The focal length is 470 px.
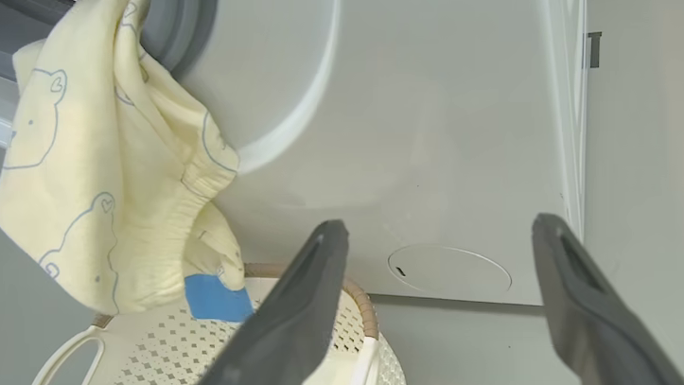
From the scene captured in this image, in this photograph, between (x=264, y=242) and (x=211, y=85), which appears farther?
(x=264, y=242)

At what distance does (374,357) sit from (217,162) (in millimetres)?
172

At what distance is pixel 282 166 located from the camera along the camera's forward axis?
0.327m

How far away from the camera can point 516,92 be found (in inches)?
7.89

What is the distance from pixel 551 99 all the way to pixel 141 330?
17.72 inches

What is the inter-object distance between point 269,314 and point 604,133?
525 millimetres

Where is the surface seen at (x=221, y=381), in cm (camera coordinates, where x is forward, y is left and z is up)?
(7.4, 1.7, -2.8)

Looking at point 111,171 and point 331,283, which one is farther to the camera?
point 111,171

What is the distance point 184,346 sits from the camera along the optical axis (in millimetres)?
529

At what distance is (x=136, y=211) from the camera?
12.76 inches

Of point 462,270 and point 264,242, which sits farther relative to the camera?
point 264,242

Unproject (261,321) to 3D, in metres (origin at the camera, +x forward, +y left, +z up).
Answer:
(0.085, 0.013, -0.022)

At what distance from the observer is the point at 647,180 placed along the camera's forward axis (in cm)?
43.8

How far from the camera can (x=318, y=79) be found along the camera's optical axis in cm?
25.3

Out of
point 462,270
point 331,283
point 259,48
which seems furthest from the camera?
point 462,270

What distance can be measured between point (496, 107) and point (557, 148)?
1.62 inches

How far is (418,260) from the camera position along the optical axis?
387 millimetres

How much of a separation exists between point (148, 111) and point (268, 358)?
26.4 cm

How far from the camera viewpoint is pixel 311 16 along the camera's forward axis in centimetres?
23.5

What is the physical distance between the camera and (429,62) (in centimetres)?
20.6

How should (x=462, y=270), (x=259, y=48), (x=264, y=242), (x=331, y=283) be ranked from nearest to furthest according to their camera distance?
1. (x=331, y=283)
2. (x=259, y=48)
3. (x=462, y=270)
4. (x=264, y=242)

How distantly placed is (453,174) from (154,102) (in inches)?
7.49

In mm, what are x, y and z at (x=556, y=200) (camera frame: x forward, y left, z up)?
(256, -125, -5)
